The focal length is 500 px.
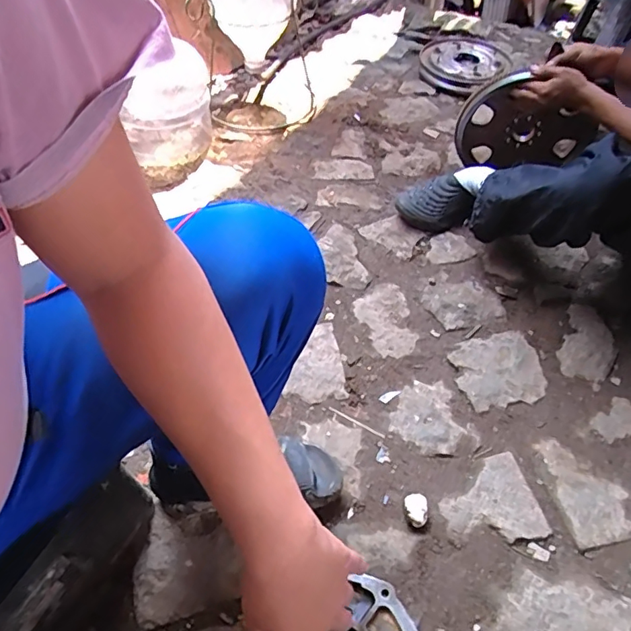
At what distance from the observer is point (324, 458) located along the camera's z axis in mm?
845

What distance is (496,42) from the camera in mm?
1681

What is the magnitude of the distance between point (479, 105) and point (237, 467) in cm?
110.3

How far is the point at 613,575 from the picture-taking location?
0.758 meters

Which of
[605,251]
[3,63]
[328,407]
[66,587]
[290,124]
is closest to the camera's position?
[3,63]

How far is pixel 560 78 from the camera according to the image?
1009 mm

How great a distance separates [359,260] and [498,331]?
1.145 ft

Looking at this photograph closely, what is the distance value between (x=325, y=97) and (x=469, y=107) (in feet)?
1.640

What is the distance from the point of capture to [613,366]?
101.3 cm

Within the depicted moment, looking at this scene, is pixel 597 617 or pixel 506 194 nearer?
pixel 597 617

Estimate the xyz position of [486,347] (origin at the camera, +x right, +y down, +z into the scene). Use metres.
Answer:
(0.343, 0.064, 1.011)

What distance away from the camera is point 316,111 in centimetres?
153.7

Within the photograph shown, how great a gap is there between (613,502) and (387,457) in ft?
1.218

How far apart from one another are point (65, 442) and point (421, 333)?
0.743 m

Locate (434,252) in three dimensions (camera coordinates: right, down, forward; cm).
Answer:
(28.1, -14.9, 119.0)

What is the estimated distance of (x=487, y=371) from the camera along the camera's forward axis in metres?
0.974

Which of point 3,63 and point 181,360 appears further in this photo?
point 181,360

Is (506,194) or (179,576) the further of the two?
(506,194)

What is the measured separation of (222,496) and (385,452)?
569 millimetres

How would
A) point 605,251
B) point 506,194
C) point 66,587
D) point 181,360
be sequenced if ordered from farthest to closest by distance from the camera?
point 605,251
point 506,194
point 66,587
point 181,360

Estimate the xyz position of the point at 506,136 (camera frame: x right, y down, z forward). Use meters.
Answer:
(0.471, -0.440, 1.238)

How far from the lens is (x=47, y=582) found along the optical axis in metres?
0.595

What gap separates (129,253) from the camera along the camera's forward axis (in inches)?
12.93
